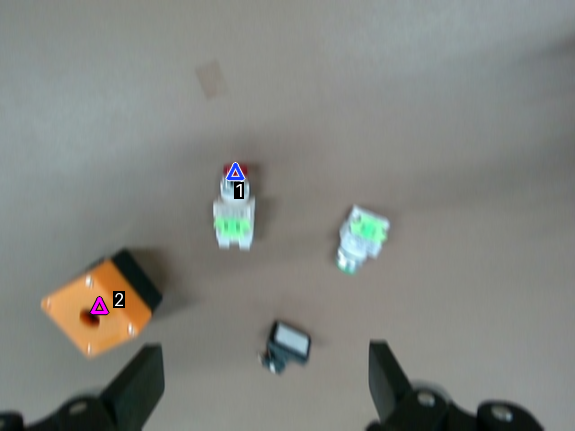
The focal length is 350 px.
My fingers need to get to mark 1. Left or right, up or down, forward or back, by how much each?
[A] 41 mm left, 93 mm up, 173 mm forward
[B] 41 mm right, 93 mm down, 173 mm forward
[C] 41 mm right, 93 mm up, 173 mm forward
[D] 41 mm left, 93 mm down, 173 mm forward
A
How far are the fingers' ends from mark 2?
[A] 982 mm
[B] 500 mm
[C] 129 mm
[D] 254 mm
D
